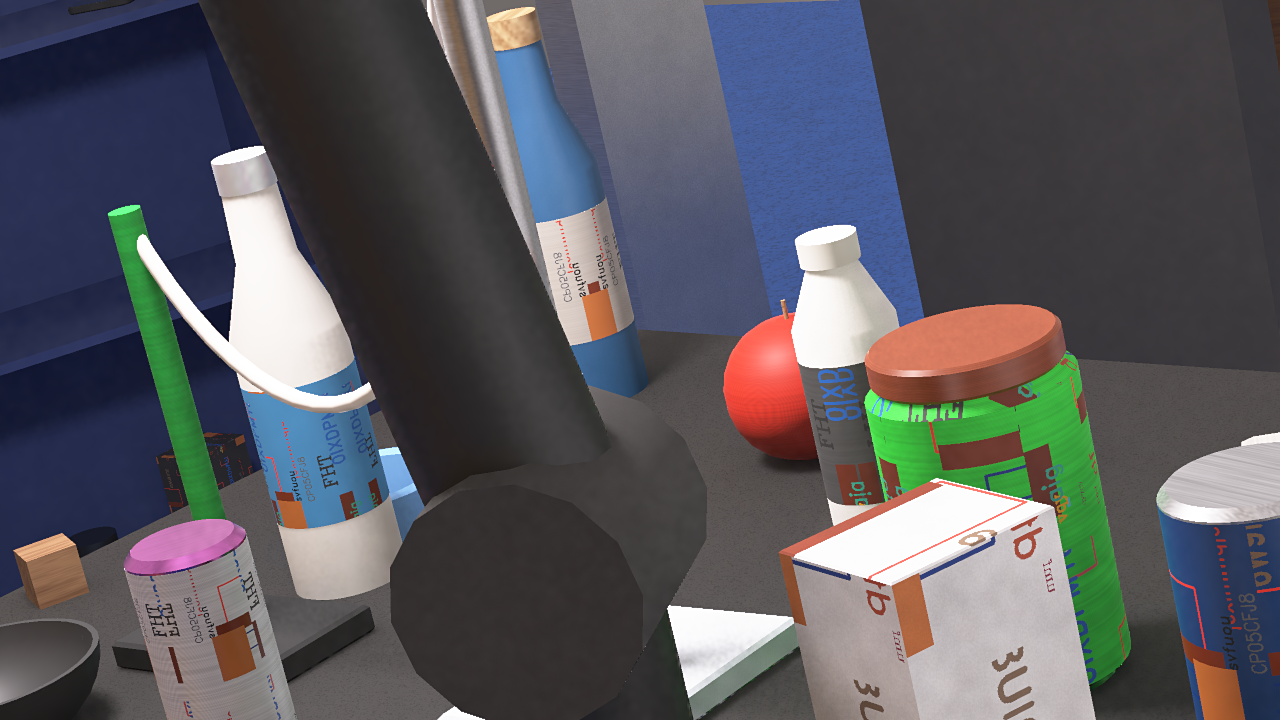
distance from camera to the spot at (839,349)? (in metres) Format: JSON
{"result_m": 1.52}

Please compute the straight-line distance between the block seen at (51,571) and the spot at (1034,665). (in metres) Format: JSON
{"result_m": 0.73}

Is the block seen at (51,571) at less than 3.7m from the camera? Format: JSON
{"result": true}

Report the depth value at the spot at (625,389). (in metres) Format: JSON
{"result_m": 1.85}

